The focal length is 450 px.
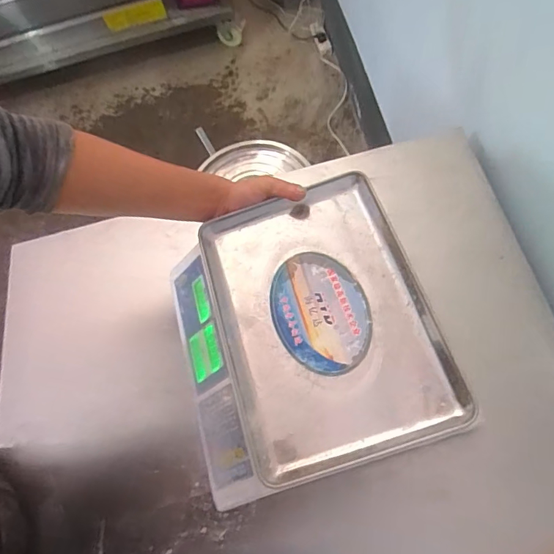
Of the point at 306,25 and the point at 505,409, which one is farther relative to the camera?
the point at 306,25

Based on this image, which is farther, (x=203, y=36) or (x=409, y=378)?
(x=203, y=36)

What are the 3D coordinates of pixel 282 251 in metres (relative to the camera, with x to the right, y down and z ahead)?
(0.007, -0.034, 0.586)

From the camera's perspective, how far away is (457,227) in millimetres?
674

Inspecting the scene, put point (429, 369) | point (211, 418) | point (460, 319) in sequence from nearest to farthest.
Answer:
point (429, 369)
point (211, 418)
point (460, 319)

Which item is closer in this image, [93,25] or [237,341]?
[237,341]

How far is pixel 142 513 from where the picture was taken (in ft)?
1.916

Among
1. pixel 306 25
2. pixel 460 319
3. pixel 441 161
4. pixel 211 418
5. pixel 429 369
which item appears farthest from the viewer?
pixel 306 25

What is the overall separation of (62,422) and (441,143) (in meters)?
0.738

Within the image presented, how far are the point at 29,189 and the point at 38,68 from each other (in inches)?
84.80

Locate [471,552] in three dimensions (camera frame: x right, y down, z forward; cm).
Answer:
(22.0, 31.1, 50.7)

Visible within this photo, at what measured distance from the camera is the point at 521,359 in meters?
0.586

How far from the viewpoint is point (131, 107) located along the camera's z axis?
2147 mm

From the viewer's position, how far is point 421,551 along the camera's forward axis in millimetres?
515

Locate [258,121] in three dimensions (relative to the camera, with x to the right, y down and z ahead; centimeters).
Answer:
(-8.0, -66.4, 191.3)

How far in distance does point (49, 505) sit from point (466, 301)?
643 millimetres

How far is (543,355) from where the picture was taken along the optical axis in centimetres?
57.8

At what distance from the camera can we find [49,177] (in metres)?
0.465

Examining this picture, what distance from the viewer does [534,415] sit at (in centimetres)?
55.1

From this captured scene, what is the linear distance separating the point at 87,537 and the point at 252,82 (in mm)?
1896

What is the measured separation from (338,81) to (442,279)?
1.609m

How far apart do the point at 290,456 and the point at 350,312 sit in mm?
173

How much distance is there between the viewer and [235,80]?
2085 millimetres
